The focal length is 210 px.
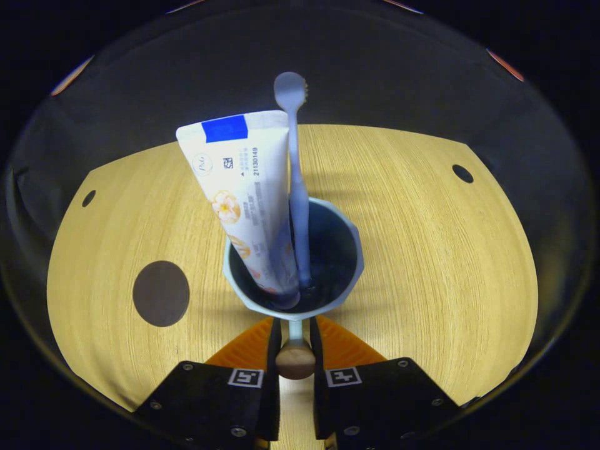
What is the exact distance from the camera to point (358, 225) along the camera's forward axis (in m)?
0.22

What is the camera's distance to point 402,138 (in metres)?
0.32

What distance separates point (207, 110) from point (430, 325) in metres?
0.49

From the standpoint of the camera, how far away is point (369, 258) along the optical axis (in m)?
0.20

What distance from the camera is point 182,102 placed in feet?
0.80

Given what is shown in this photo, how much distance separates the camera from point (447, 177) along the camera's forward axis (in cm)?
26.6

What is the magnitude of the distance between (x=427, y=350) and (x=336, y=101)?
0.43 meters

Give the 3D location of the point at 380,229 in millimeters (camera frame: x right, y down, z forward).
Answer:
(91, 5, 213)

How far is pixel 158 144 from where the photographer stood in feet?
1.10

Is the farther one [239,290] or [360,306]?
[360,306]

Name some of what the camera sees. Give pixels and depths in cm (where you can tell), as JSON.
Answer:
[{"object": "toothpaste", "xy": [243, 194]}, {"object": "wooden desktop", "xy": [439, 250], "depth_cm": 19.7}, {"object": "cup", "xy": [349, 250], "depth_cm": 10.8}, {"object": "toothbrush", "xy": [297, 187], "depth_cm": 9.8}, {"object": "coaster", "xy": [161, 293], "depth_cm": 17.1}]

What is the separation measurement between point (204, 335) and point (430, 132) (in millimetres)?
561

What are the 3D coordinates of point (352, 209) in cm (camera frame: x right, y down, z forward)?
(6.1, -2.0, 22.8)

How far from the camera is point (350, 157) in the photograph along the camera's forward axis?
0.28 metres

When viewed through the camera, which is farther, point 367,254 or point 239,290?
point 367,254

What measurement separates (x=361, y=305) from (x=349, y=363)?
107mm

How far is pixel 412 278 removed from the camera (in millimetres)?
181

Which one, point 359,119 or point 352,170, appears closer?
point 352,170
